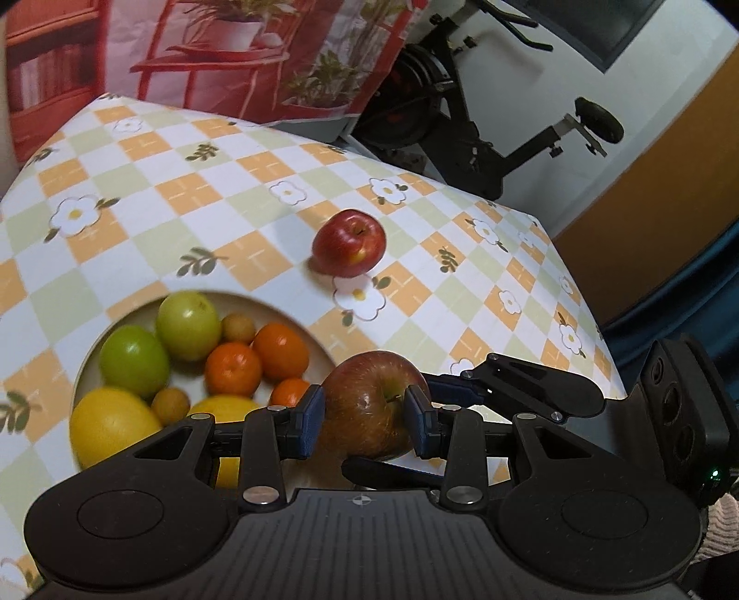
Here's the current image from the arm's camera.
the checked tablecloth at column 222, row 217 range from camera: 12.3 inches
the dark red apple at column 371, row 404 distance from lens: 6.1 inches
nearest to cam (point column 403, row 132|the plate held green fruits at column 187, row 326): the plate held green fruits at column 187, row 326
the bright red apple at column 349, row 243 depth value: 11.4 inches
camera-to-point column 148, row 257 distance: 9.9 inches
